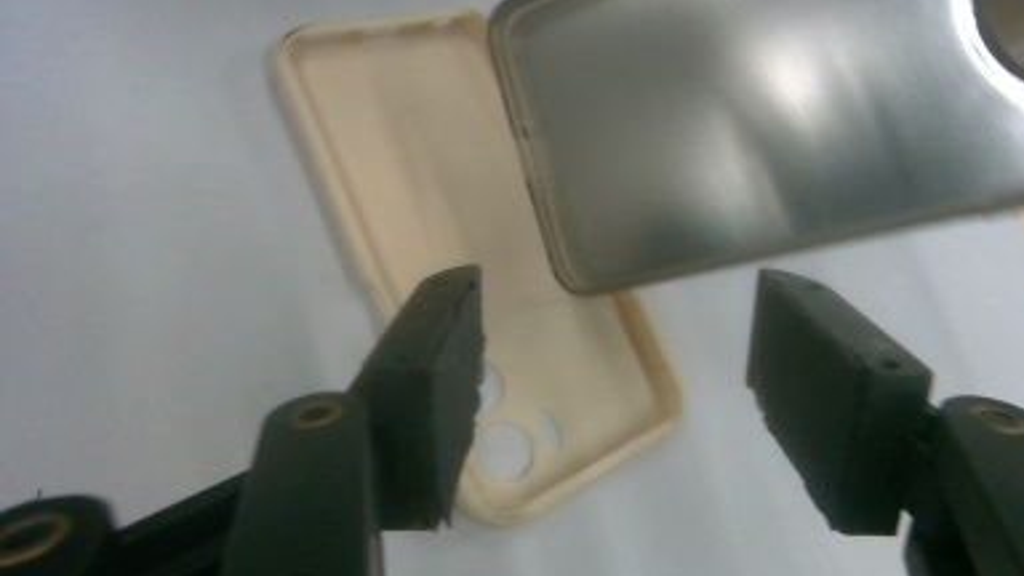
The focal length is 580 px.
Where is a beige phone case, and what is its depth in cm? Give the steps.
Pixel: (390, 86)
Endpoints: (381, 19), (586, 482)
Size in the image = √((586 − 381)² + (482 − 19)²) = 506 px
True size ≈ 17.2 cm
Depth = focal length × true size ÷ size in the image = 580 × 17.2 ÷ 506 = 19.7 cm
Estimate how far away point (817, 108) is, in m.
0.121
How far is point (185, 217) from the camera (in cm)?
16.0
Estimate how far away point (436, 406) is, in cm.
7.3
